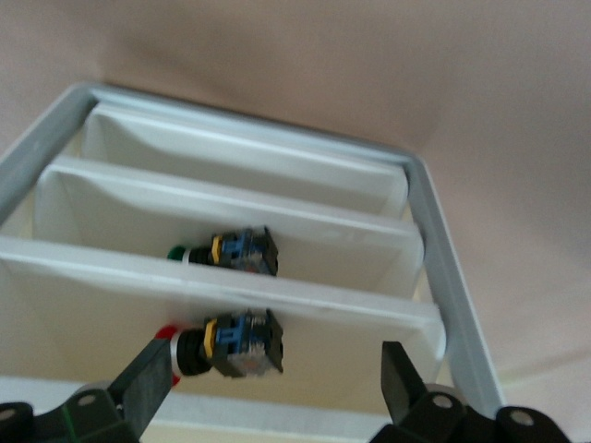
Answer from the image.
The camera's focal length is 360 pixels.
Question: The surface at (381, 153) is how far from the camera (millimetres)? A rough figure will do. Number only.
Answer: 297

Question: Determine the additional camera distance of the green-capped push-button at (232, 250) over the red-capped push-button at (226, 342). Give it in millimetres. A rough figure will do. Number only.
Answer: 44

Question: Which has more distance from the camera: the surface at (283, 206) or the surface at (328, 143)?
Answer: surface at (328, 143)

Question: Would you say the surface at (329, 296) sits under 300 mm away from the camera? Answer yes or no.
Answer: Yes

Question: Give me the direct distance from the green-capped push-button at (232, 250) to the surface at (381, 153). Give it in millimetres. A rough figure will do. Number only.
Answer: 146

Question: Camera distance of the surface at (451, 91) (millimetres)? A rough figure will do. Number only.
Answer: 265

Question: Which of the surface at (397, 426) or the surface at (409, 185) is the shorter distance from the camera?
Answer: surface at (397, 426)

